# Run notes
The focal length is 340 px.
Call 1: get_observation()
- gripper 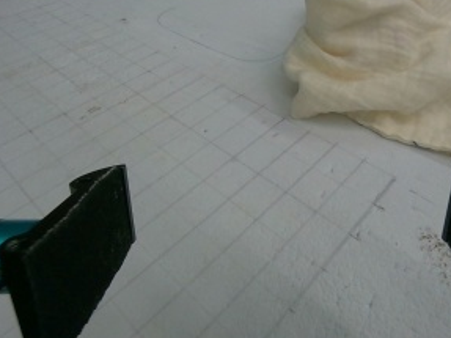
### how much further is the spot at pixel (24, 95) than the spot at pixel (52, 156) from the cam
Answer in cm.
4.8 centimeters.

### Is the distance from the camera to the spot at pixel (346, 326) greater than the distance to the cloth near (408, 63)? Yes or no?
No.

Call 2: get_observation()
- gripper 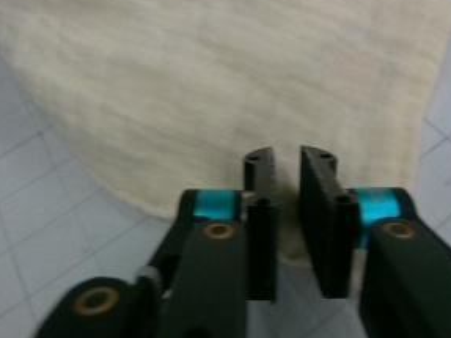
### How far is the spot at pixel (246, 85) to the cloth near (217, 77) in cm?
1.2 centimeters.

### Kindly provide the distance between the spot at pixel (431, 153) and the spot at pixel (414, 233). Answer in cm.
5.9 centimeters.

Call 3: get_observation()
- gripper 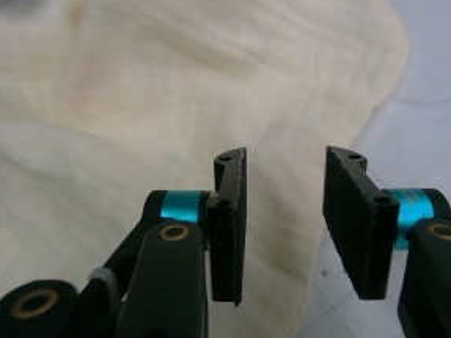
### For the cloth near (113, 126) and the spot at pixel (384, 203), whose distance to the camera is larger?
The cloth near (113, 126).

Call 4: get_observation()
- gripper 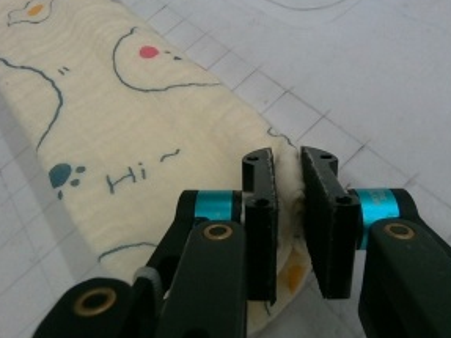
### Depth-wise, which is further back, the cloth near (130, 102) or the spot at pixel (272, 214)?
The cloth near (130, 102).

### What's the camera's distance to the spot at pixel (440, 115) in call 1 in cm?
20.8 centimeters.

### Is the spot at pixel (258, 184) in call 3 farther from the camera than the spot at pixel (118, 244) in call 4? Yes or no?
Yes.

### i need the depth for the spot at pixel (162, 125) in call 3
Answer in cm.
16.8 centimeters.

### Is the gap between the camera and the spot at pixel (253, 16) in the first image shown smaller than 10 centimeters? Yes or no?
No.

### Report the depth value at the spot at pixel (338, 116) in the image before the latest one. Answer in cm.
15.3 centimeters.

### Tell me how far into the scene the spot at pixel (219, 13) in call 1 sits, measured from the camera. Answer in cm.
33.8 centimeters.

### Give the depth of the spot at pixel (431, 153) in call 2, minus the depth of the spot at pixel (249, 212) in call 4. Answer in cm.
3.5 centimeters.

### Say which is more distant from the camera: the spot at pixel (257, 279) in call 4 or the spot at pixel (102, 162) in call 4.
The spot at pixel (102, 162) in call 4.

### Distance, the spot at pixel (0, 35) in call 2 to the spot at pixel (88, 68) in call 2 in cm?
5.2 centimeters.

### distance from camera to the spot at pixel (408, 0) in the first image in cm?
19.8 centimeters.

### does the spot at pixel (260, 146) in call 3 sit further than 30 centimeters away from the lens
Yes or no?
No.

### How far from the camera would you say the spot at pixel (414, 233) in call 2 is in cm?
6.2 centimeters.

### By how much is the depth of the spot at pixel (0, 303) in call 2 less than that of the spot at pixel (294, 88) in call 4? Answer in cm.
2.4 centimeters.

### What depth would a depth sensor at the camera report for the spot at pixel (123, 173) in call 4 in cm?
12.8 centimeters.

